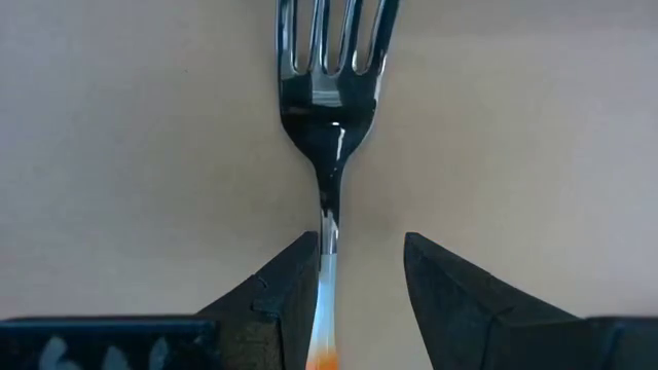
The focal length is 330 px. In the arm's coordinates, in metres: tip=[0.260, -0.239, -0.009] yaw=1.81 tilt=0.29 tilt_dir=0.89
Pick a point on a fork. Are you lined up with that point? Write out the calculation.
Fork: at (331, 113)
Spot straight below the gripper: (343, 193)
Offset right in the picture ≈ -0.007 m
Offset up in the picture ≈ 0.040 m
Picture right, in the arm's axes = (cos(yaw), sin(yaw)) = (cos(1.81), sin(1.81)) = (-0.237, 0.972)
Picture up, in the arm's axes = (-sin(yaw), cos(yaw)) = (-0.972, -0.237)
Move = offset right × picture right + offset up × picture up = -0.007 × (-0.237, 0.972) + 0.040 × (-0.972, -0.237) = (-0.037, -0.016) m
Goal = tip + move = (0.260, -0.239) + (-0.037, -0.016) = (0.223, -0.255) m
Length of the move = √((-0.037)² + (-0.016)²) = 0.040 m
Lined up (within 0.02 m)? 0.040 ≥ 0.02, so no
